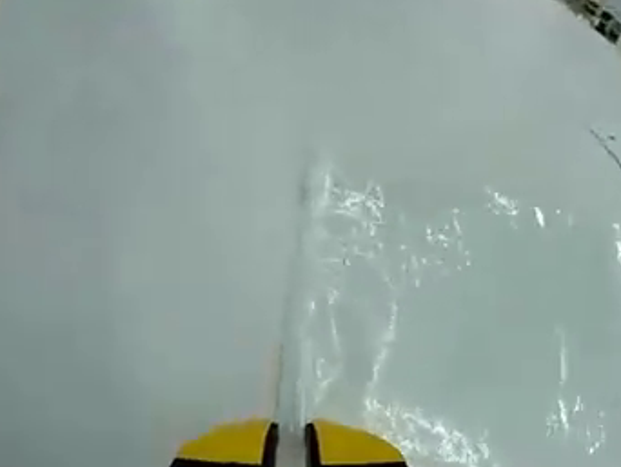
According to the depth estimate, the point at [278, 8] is 30.8 centimeters from the camera.
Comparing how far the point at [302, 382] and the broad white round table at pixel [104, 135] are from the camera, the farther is the broad white round table at pixel [104, 135].
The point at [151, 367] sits 12.3 centimeters from the camera.
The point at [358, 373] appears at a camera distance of 13.5 centimeters.
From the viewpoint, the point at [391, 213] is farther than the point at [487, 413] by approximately 5.1 centimeters.
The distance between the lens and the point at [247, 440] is 9.2 centimeters.
